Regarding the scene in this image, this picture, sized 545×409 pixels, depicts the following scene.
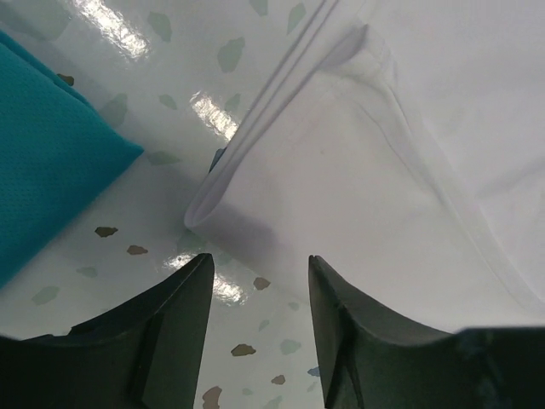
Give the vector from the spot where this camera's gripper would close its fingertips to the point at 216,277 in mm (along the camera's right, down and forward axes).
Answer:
(-24, 13, 29)

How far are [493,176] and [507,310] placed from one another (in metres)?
0.137

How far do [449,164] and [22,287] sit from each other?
24.5cm

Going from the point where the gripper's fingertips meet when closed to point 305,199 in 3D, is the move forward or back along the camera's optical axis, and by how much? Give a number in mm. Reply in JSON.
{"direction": "forward", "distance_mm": 36}

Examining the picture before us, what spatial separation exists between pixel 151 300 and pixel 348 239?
0.137 metres

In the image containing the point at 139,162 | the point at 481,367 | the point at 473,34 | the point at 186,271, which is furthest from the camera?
the point at 473,34

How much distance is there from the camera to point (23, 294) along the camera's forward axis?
0.144m

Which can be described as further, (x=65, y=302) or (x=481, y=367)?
(x=65, y=302)

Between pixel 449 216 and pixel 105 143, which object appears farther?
pixel 449 216

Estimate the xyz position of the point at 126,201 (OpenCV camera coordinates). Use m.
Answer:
(-0.069, -0.003, 0.150)

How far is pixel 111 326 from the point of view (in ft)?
0.237

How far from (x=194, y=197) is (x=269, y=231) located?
1.77 inches

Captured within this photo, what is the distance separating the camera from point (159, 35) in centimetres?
13.7

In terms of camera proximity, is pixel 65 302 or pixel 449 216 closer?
pixel 65 302

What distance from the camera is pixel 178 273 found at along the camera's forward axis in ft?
0.381

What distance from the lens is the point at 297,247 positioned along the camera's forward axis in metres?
0.191

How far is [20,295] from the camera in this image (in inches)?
5.66

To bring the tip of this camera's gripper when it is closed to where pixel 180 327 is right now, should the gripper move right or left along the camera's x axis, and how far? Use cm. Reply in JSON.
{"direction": "left", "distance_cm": 2.0}

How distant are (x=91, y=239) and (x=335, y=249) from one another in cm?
13.1

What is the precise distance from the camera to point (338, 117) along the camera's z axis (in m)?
0.178

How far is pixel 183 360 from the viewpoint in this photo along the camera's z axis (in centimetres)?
9.9

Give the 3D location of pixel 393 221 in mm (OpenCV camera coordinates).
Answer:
(75, 9, 213)

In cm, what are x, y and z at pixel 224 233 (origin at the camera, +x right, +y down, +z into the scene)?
(-2.8, 1.3, 17.2)

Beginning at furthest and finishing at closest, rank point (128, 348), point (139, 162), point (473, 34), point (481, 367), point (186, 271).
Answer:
point (473, 34)
point (139, 162)
point (186, 271)
point (128, 348)
point (481, 367)

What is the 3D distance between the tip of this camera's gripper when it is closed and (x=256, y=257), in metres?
0.035

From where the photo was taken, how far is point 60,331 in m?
0.154

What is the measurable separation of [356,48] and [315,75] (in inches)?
1.07
